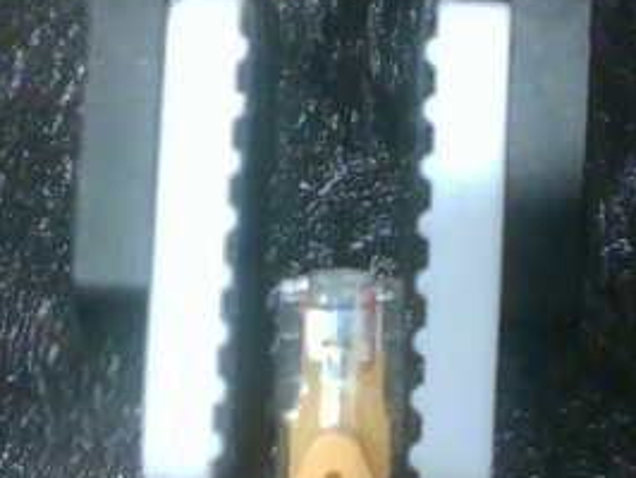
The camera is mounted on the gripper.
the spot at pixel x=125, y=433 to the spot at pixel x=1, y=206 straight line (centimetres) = 8
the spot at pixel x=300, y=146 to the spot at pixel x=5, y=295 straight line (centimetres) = 10
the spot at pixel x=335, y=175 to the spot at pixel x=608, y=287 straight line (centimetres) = 9
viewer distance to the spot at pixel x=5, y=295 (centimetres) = 45
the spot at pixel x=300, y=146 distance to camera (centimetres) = 43
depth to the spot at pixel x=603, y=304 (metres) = 0.40
